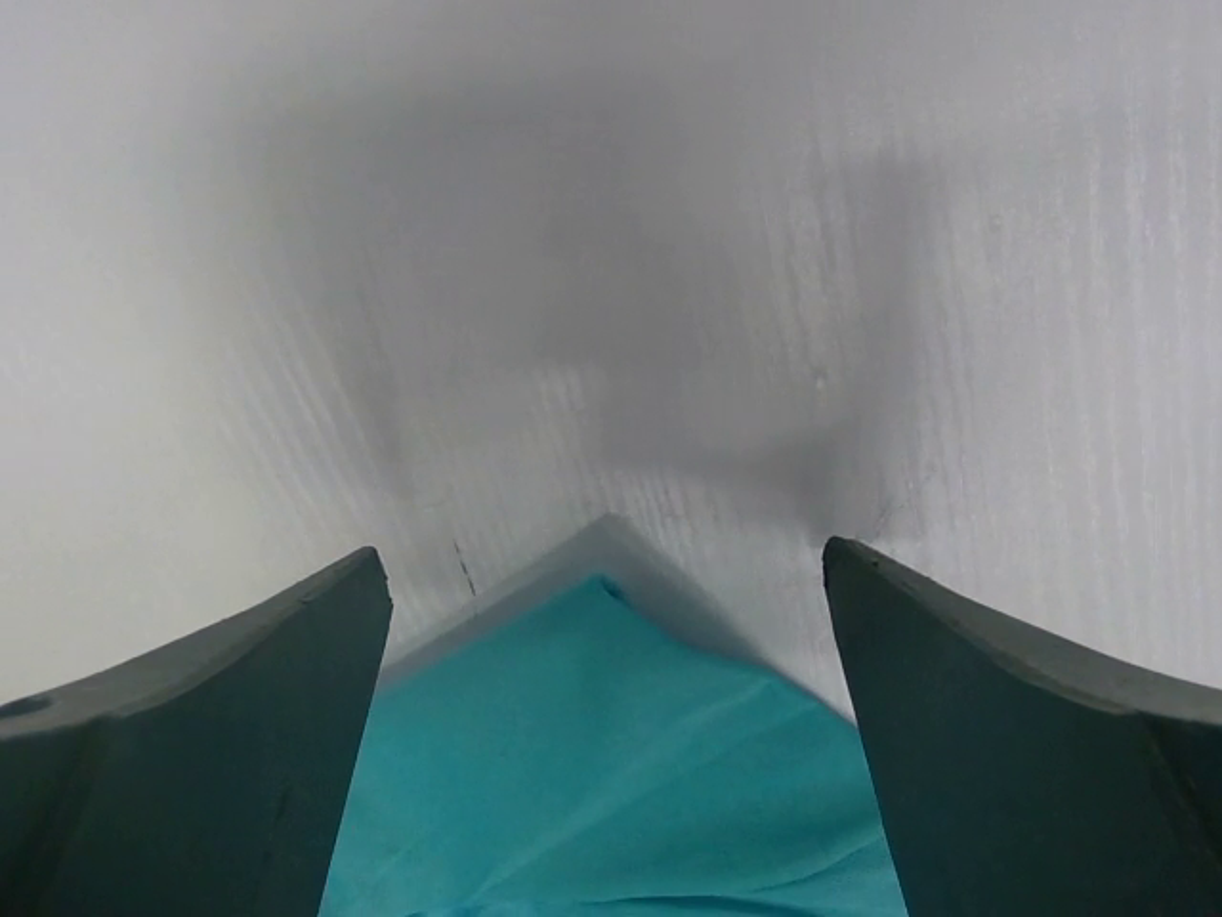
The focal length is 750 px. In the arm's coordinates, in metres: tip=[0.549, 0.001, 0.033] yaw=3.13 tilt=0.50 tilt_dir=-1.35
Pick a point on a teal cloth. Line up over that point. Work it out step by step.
Teal cloth: at (579, 763)
Where the gripper would land: (617, 517)
Error right in the image: about -0.011 m
Error up in the image: about -0.073 m
Image right, in the arm's axes = (cos(yaw), sin(yaw)) = (cos(3.13), sin(3.13)) = (-1.000, 0.012)
Image up, in the arm's axes = (-sin(yaw), cos(yaw)) = (-0.012, -1.000)
Move = error right * image right + error up * image up = -0.011 * (-1.000, 0.012) + (-0.073) * (-0.012, -1.000) = (0.012, 0.073) m
New position = tip + move = (0.549, 0.001) + (0.012, 0.073) = (0.561, 0.074) m
Distance to move = sqrt(0.012^2 + 0.073^2) = 0.074 m
Lined up already (within 0.02 m)? 0.074 >= 0.02, so no
